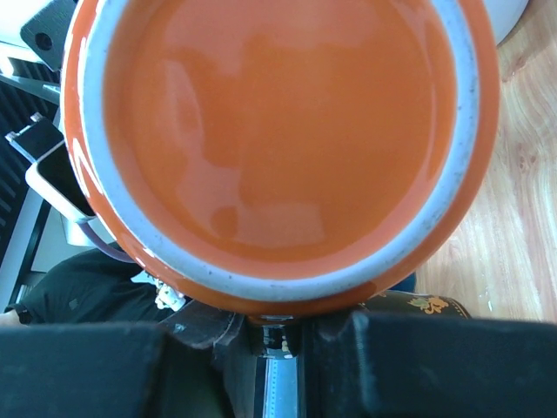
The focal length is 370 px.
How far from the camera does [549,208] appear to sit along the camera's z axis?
0.274 meters

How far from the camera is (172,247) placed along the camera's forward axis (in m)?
0.076

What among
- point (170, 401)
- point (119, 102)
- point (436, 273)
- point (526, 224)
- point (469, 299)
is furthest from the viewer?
point (436, 273)

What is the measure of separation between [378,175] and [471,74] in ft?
0.087

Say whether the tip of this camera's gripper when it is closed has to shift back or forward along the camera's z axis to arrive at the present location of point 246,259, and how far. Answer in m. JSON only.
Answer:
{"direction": "back", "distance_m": 0.070}

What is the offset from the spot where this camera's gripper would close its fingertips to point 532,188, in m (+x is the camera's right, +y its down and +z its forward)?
(0.206, -0.033, 0.143)

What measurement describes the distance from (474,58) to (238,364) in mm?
74

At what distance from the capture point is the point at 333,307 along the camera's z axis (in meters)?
0.080

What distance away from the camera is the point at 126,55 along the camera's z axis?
7.6cm

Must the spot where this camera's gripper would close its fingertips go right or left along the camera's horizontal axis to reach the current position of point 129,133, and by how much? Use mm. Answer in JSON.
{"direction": "left", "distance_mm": 25}

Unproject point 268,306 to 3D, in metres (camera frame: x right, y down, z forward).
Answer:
(-0.002, 0.020, 0.078)

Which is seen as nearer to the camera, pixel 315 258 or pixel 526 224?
pixel 315 258

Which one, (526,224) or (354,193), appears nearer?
(354,193)

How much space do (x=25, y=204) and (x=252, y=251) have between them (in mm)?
4707

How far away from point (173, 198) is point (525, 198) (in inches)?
12.17

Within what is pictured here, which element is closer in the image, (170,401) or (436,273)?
(170,401)

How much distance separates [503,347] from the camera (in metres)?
0.033

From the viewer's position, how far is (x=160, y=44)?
0.078 m

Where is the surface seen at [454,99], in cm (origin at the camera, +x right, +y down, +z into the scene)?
(3.6, -2.2, 7.5)

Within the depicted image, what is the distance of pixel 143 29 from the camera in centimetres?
7.6

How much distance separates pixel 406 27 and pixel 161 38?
0.051 m

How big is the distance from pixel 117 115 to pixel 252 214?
0.034 metres

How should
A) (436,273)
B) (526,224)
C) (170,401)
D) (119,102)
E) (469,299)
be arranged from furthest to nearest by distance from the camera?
(436,273), (469,299), (526,224), (119,102), (170,401)

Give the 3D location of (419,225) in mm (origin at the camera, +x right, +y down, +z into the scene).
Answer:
(29, 4, 77)

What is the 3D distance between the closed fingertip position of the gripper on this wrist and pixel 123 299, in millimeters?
1004

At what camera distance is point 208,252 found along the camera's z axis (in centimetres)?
7.8

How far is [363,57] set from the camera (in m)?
0.078
